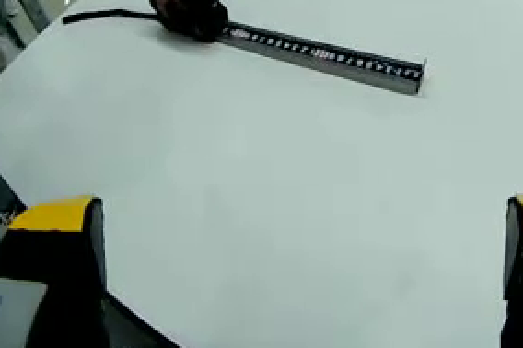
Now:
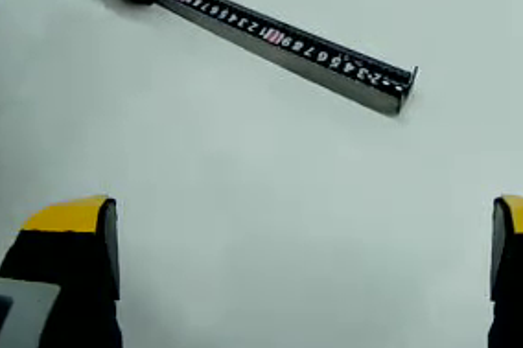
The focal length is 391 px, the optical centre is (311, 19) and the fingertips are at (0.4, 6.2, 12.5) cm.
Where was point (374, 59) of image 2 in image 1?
[396, 60]
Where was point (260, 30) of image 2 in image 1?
[310, 51]
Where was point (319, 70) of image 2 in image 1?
[358, 73]
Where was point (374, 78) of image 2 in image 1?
[398, 70]
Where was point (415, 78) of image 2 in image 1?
[425, 68]
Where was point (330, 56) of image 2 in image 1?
[364, 61]
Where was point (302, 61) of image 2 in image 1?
[345, 68]
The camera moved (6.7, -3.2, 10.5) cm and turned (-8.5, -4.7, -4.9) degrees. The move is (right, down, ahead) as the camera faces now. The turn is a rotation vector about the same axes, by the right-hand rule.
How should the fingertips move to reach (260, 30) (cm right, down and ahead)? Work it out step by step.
In image 1: (310, 51)
Lens distortion: small
Without the rotation = (310, 51) rotated by (8.5, 4.7, 4.9) degrees = (342, -6)
Disparity in x = 342 − 260 = 82 px
Pixels from centre = 342 − 311 = 31 px
Depth = (focal length × move right − pixels from centre × move ahead) ÷ disparity = (391 × 6.7 − 31 × 10.5) ÷ 82 = (2619.7 − 325.5) ÷ 82 = 2294.2 ÷ 82 = 28.0 cm
Right of the camera = (x − centre x) × depth ÷ focal length = (260 − 311) × 28.0 ÷ 391 = -3.7 cm
Down from the camera = (y − centre y) × depth ÷ focal length = (30 − 19) × 28.0 ÷ 391 = 0.8 cm
Offset = (right, down, depth) − fingertips = (-3.7, 0.8, 28.0) − (0.4, 6.2, 12.5) = (-4.1, -5.4, 15.5) cm
Would the fingertips close on that exact spot? no
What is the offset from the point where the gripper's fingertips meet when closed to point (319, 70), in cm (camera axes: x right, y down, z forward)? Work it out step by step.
In image 1: (358, 73)
Lens distortion: small
Without the rotation = (358, 73) rotated by (8.5, 4.7, 4.9) degrees = (388, 20)
Disparity in x = 388 − 319 = 69 px
Pixels from centre = 388 − 311 = 77 px
Depth = (focal length × move right − pixels from centre × move ahead) ÷ disparity = (391 × 6.7 − 77 × 10.5) ÷ 69 = (2619.7 − 808.5) ÷ 69 = 1811.2 ÷ 69 = 26.2 cm
Right of the camera = (x − centre x) × depth ÷ focal length = (319 − 311) × 26.2 ÷ 391 = 0.5 cm
Down from the camera = (y − centre y) × depth ÷ focal length = (70 − 19) × 26.2 ÷ 391 = 3.4 cm
Offset = (right, down, depth) − fingertips = (0.5, 3.4, 26.2) − (0.4, 6.2, 12.5) = (0.1, -2.8, 13.7) cm
Would the fingertips close on that exact spot? no
